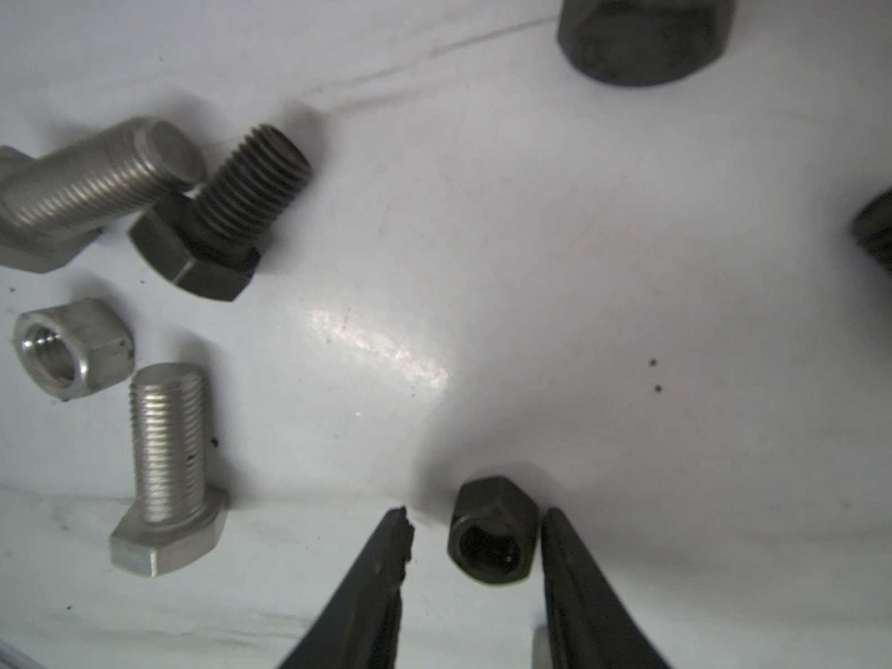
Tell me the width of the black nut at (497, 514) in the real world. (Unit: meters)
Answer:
0.020 meters
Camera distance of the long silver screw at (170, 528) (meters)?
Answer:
0.101 meters
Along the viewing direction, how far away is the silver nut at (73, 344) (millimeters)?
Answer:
97 millimeters
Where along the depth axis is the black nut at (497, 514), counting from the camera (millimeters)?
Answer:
85 millimeters
